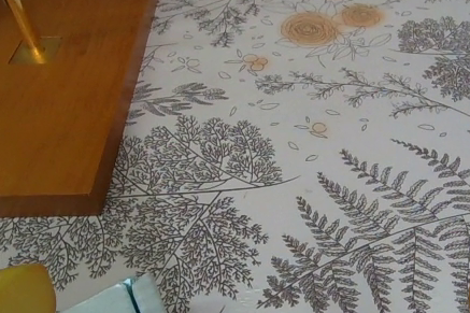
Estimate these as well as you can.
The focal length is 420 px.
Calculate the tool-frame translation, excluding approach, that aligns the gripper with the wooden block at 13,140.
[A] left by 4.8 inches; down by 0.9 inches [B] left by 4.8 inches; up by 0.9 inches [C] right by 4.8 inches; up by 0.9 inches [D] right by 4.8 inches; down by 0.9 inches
[A] left by 4.8 inches; down by 0.9 inches
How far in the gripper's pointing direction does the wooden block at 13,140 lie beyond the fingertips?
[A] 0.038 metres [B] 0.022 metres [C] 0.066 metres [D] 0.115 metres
[D] 0.115 metres
